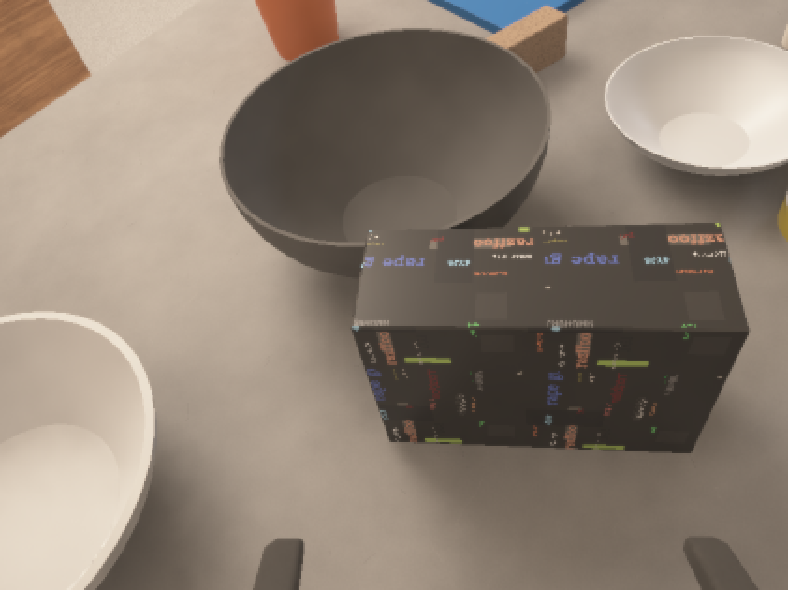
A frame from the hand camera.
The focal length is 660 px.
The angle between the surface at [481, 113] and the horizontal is 54 deg.
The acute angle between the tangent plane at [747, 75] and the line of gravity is 48 deg.
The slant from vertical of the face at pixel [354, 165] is 54 deg.
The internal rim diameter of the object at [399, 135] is 16.1 centimeters.
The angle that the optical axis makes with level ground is 52 deg.
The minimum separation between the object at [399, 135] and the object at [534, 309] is 1.0 centimeters.
